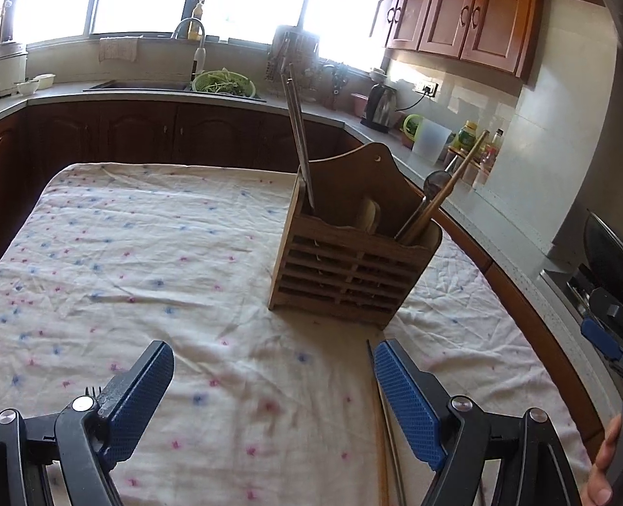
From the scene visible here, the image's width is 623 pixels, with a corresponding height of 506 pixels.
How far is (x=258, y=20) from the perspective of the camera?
1.402 meters

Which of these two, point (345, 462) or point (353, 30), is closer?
point (345, 462)

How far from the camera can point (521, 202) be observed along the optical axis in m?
0.798

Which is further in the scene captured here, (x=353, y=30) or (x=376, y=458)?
(x=353, y=30)

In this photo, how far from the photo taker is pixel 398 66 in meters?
1.717

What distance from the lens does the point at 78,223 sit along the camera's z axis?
1.057 ft

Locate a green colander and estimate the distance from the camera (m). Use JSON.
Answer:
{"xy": [222, 76], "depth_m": 1.246}

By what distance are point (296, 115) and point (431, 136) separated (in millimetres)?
954

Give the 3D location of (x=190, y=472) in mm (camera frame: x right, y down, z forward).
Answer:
(-80, 156, 158)

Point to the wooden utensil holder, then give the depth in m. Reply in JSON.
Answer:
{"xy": [354, 240], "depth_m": 0.272}

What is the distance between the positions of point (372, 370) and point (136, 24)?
6.761 ft

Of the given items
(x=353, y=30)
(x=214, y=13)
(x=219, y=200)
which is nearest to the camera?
(x=219, y=200)

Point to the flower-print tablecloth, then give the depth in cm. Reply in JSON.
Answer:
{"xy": [140, 260], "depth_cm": 31.1}

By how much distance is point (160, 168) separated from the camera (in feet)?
1.558

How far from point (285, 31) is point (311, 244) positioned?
5.045ft

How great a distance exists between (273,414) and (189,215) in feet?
1.001

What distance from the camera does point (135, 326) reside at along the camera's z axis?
240 mm

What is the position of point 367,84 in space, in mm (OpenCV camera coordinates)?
(391, -1071, 1688)

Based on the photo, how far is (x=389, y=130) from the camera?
1427 mm

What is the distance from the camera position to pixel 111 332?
8.82 inches
